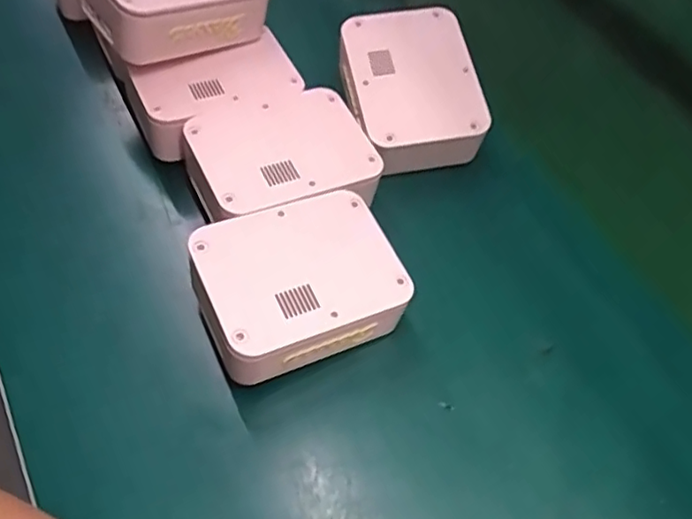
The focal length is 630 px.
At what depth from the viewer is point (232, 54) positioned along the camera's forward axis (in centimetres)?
51.5

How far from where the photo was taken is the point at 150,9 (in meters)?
0.437

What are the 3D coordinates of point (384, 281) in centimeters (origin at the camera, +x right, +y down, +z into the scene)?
(2.4, 1.4, 41.1)

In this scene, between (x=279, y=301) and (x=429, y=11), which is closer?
(x=279, y=301)

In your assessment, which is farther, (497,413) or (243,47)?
(243,47)

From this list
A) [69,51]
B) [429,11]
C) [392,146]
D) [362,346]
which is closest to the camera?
[362,346]

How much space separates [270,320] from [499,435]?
6.64 inches

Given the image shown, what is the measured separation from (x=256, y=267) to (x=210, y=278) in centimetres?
3.0

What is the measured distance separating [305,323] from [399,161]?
16.8 centimetres

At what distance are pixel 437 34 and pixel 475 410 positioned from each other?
29.9 cm

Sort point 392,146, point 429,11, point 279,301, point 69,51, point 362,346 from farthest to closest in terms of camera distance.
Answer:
point 69,51 > point 429,11 > point 392,146 > point 362,346 > point 279,301

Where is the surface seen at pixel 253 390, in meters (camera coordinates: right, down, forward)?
(-0.061, 0.086, 0.412)

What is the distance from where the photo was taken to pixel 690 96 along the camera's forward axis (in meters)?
0.637

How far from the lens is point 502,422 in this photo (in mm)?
420

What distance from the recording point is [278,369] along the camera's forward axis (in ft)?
1.309

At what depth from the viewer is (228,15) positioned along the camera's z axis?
1.581ft

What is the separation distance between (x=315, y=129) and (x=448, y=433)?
9.34 inches

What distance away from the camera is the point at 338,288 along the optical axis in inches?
15.94

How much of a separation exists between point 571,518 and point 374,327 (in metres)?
0.167

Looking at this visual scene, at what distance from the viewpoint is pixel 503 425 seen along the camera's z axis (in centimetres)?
41.9

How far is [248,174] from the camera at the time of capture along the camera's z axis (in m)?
0.446

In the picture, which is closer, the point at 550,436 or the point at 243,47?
the point at 550,436

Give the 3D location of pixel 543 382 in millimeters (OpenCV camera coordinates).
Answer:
(135, 85, 439)
